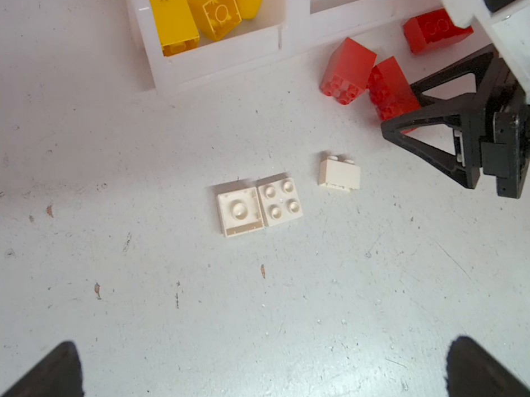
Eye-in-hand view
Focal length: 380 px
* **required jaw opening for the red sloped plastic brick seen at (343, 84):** 4 cm.
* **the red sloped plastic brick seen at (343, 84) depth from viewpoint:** 33 cm.
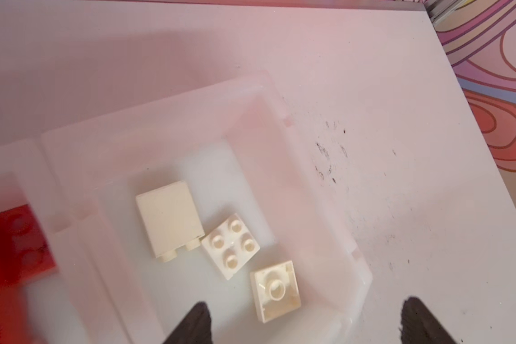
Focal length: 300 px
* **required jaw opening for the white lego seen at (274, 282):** 4 cm.
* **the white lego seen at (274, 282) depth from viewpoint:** 22 cm.
